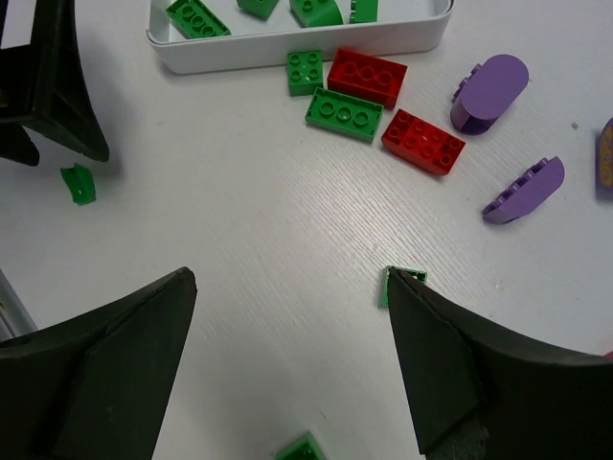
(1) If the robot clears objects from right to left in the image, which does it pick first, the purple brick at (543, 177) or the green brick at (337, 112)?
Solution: the purple brick
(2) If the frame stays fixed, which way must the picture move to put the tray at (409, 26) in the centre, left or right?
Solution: left
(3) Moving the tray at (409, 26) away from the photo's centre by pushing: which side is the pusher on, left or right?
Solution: left
